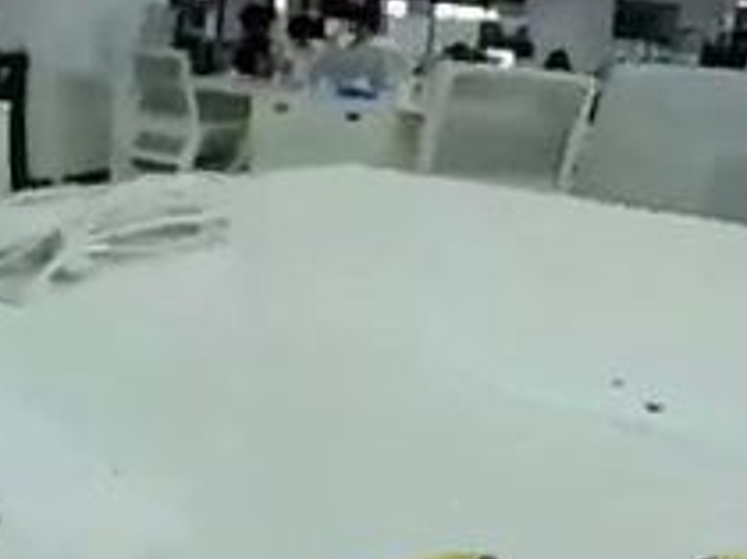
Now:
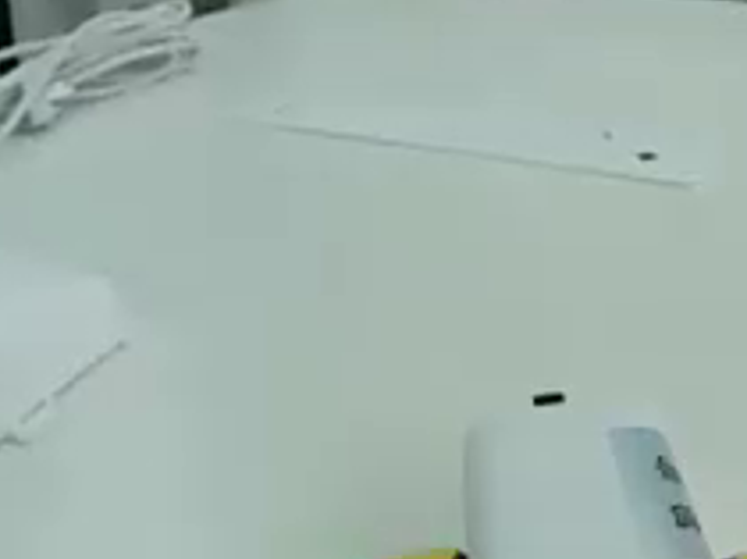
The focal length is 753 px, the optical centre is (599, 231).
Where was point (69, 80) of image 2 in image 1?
[105, 233]
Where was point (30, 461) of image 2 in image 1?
out of view
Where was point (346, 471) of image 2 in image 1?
out of view
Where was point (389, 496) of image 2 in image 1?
out of view
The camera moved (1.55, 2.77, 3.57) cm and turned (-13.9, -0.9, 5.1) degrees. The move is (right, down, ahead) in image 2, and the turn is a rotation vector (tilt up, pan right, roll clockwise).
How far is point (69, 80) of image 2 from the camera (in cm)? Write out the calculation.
Same point in image 1: (105, 233)
Lens distortion: too large to triangulate
Depth by eye: about 43.9 cm
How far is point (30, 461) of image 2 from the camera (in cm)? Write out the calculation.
Same point in image 1: out of view, so can't triangulate
Depth by eye: about 15.2 cm
